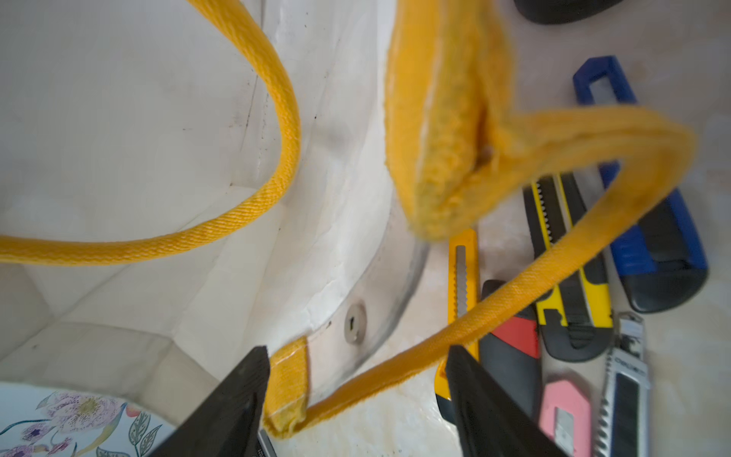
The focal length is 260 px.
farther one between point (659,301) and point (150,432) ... point (150,432)
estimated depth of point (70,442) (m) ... 0.519
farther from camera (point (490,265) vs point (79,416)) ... point (79,416)
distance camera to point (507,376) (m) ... 0.183
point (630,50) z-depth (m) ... 0.174
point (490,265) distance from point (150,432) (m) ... 0.832
